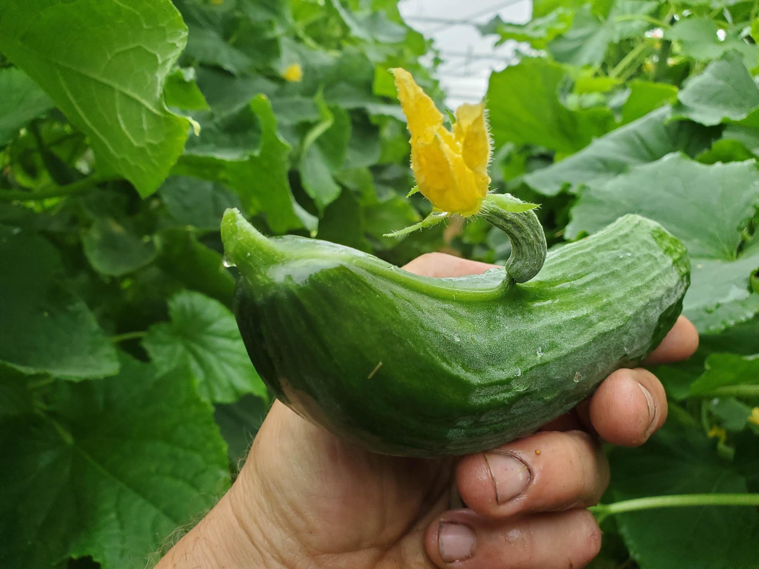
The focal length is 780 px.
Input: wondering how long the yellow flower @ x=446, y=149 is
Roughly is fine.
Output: 41 millimeters
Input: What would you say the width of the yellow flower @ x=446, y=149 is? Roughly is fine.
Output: 21 millimeters
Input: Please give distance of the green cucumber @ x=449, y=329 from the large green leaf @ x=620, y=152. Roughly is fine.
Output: 286 millimeters
